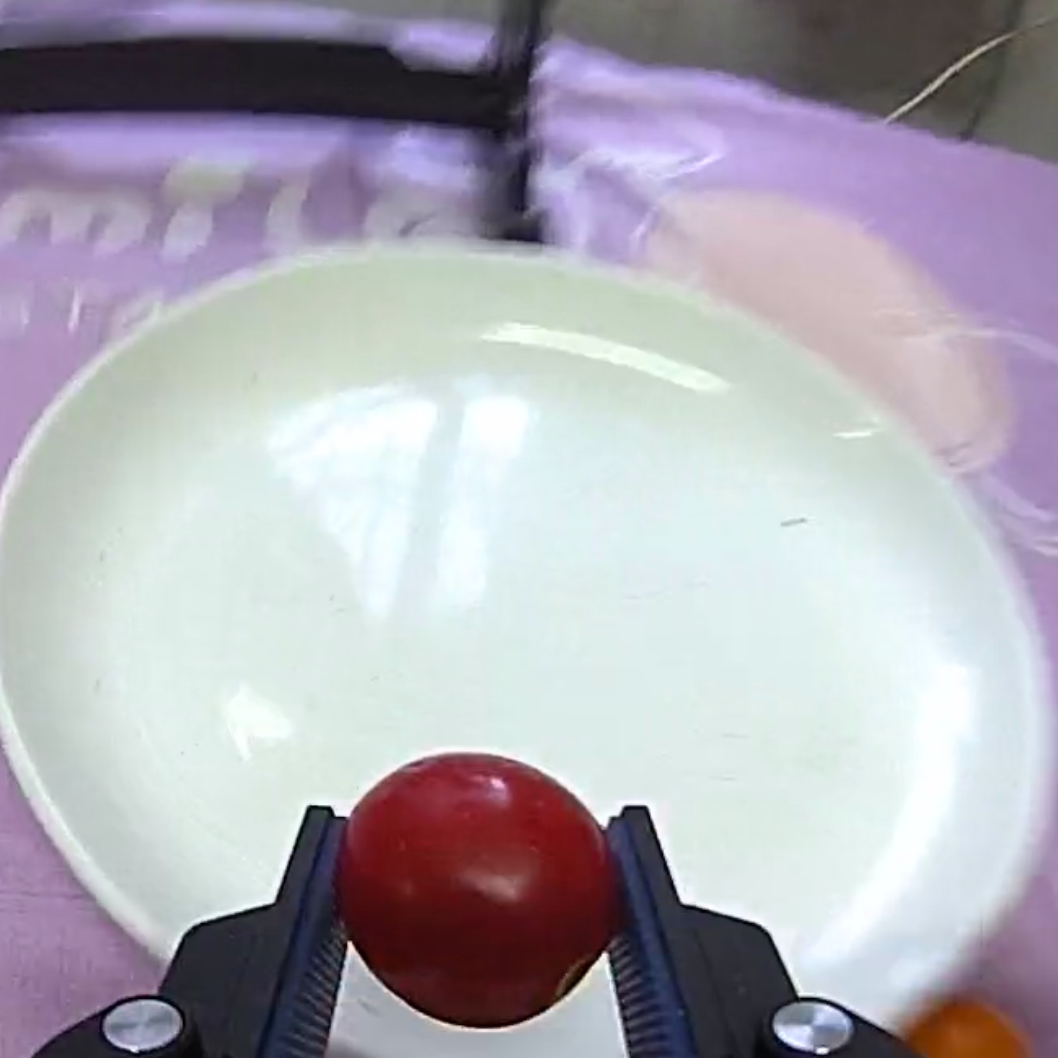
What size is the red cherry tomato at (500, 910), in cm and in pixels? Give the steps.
True size ≈ 3.1 cm
Edges: (376, 786), (573, 983)
Size in the image = √((573 - 376)² + (983 - 786)²) = 279 px
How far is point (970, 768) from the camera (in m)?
0.219
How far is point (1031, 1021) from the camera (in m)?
0.200
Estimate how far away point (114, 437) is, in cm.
24.2
